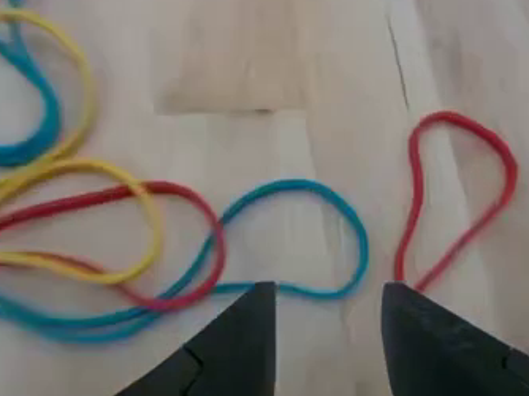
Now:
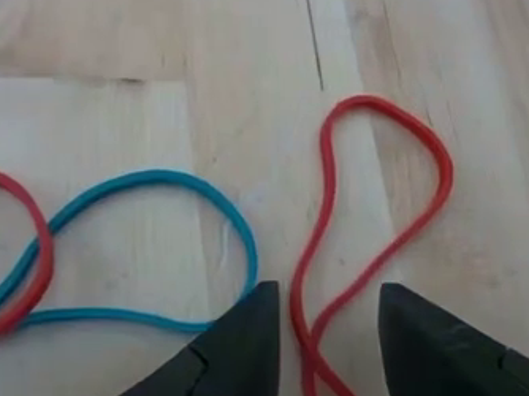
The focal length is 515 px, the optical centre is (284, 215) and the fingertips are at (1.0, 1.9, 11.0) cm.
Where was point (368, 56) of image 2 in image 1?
[444, 76]
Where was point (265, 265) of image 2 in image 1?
[373, 248]
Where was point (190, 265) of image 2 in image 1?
[318, 250]
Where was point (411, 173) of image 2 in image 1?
[482, 174]
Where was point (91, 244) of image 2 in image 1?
[247, 237]
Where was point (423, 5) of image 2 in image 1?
[488, 29]
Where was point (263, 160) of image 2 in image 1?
[366, 168]
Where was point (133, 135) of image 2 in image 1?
[269, 153]
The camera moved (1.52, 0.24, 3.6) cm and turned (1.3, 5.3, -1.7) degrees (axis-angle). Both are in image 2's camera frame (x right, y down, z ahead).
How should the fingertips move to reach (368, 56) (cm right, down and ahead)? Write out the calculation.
Match in image 1: (444, 76)
Lens distortion: small
With the camera's turn undone = (444, 76) rotated by (-1.3, -5.3, 1.7) degrees = (396, 96)
Disparity in y = 96 - 56 = 40 px
Pixels from centre = 96 - 215 = -119 px
Depth = (focal length · move down - pixels from centre · move ahead) / disparity = (515 · 0.24 - (-119) · 3.6) / 40 = (123.6 - (-428.4)) / 40 = 552 / 40 = 13.8 cm
Right of the camera = (x - centre x) · depth / focal length = (368 - 284) · 13.8 / 515 = 2.3 cm
Down from the camera = (y - centre y) · depth / focal length = (56 - 215) · 13.8 / 515 = -4.3 cm
From the fingertips = (right, down, depth) - fingertips = (2.3, -4.3, 13.8) - (1.0, 1.9, 11.0) = (1.3, -6.2, 2.8) cm
Between the fingers? no
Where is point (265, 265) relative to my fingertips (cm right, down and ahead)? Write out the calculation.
Match in image 1: (373, 248)
Lens distortion: small
With the camera's turn undone = (373, 248) rotated by (-1.3, -5.3, 1.7) degrees = (324, 261)
Disparity in x = 324 - 265 = 59 px
Pixels from centre = 324 - 284 = 40 px
Depth = (focal length · move right - pixels from centre · move ahead) / disparity = (515 · 1.52 - 40 · 3.6) / 59 = (782.8 - 144) / 59 = 638.8 / 59 = 10.8 cm
Right of the camera = (x - centre x) · depth / focal length = (265 - 284) · 10.8 / 515 = -0.4 cm
Down from the camera = (y - centre y) · depth / focal length = (265 - 215) · 10.8 / 515 = 1.0 cm
From the fingertips = (right, down, depth) - fingertips = (-0.4, 1.0, 10.8) - (1.0, 1.9, 11.0) = (-1.4, -0.9, -0.2) cm
Between the fingers? yes
